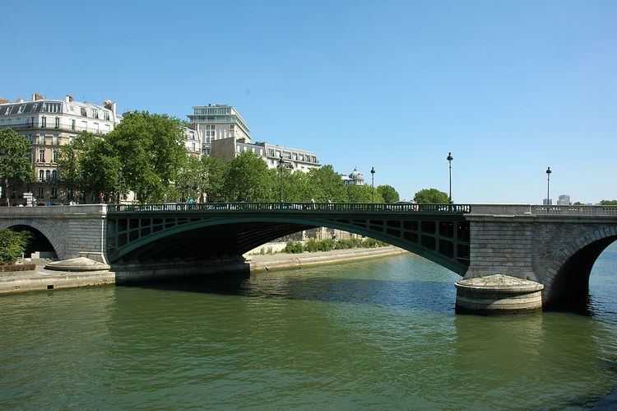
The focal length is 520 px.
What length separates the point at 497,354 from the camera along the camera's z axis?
21.4 meters

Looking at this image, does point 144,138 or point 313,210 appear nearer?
point 313,210

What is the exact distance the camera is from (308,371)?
63.9ft

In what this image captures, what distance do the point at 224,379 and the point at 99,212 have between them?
29.4m

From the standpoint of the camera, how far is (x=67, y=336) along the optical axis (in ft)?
79.4

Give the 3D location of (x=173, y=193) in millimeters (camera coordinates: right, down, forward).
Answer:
(-17179, -1462, 66625)

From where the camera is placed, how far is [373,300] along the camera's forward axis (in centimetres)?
3447

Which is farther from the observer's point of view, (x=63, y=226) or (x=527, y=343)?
(x=63, y=226)

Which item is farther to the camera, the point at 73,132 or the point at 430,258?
the point at 73,132

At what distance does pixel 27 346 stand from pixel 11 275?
1664 centimetres

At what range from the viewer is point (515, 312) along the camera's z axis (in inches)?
1075

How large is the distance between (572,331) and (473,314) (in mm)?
4860

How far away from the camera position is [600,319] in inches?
1093

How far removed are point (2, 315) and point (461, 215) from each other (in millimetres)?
25862

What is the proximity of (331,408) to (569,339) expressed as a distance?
13304mm

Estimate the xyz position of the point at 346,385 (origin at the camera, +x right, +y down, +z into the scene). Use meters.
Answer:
(1.31, 6.18, 18.00)

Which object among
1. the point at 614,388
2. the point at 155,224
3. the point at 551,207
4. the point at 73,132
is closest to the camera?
the point at 614,388

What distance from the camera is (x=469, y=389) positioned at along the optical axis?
57.9 feet

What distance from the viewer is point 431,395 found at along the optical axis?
17.1 m

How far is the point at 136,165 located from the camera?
54.6 metres

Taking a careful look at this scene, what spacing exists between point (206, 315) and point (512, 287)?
16.8 metres

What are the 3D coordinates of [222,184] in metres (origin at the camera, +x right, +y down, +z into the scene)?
(-12.06, -2.89, 73.62)

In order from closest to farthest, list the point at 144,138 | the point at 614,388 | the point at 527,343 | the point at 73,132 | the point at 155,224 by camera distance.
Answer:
1. the point at 614,388
2. the point at 527,343
3. the point at 155,224
4. the point at 144,138
5. the point at 73,132
